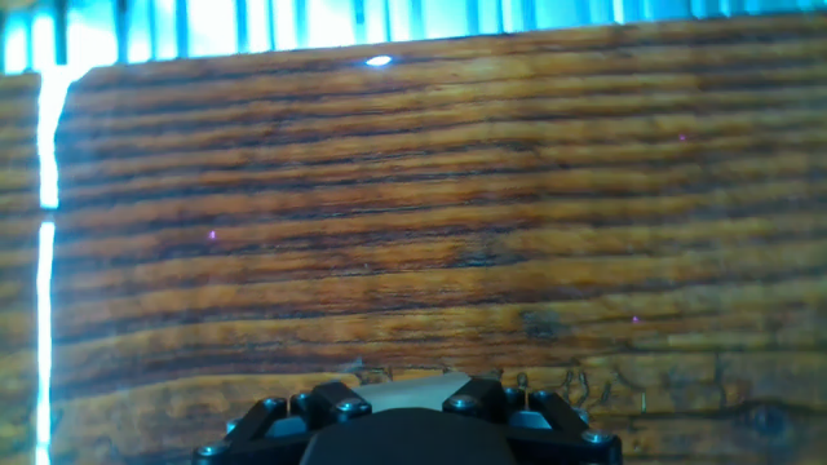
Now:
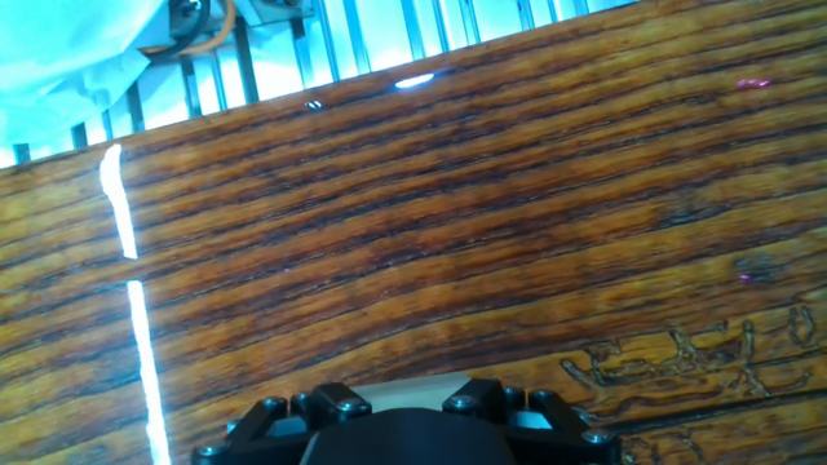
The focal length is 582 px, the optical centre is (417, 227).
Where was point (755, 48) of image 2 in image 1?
[584, 104]
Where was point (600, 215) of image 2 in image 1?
[398, 243]
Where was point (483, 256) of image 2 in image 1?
[273, 264]
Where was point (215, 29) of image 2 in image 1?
out of view
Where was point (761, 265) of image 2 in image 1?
[548, 321]
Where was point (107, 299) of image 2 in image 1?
out of view
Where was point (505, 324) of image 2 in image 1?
[282, 337]
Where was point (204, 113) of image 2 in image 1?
[13, 69]
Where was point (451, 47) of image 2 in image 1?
[278, 47]
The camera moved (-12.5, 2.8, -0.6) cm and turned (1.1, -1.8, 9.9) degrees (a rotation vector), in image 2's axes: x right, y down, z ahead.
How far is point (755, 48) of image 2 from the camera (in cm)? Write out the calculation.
Match in image 1: (584, 104)
Lens distortion: small
With the camera's turn undone = (584, 104) rotated by (-1.1, 1.8, -9.9) degrees = (580, 86)
Parallax in x = 580 − 755 = -175 px
Pixels from centre = 580 − 417 = 163 px
Depth = (focal length × move right − pixels from centre × move ahead) / parallax = (582 × (-12.5) − 163 × (-0.6)) / (-175) = (-7275 − (-97.8)) / (-175) = -7177.2 / (-175) = 41.0 cm
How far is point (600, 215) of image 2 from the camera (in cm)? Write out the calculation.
Match in image 1: (398, 243)
Lens distortion: small
With the camera's turn undone = (398, 243) rotated by (-1.1, 1.8, -9.9) degrees = (420, 256)
Parallax in x = 420 − 600 = -180 px
Pixels from centre = 420 − 417 = 3 px
Depth = (focal length × move right − pixels from centre × move ahead) / parallax = (582 × (-12.5) − 3 × (-0.6)) / (-180) = (-7275 − (-1.8)) / (-180) = -7273.2 / (-180) = 40.4 cm
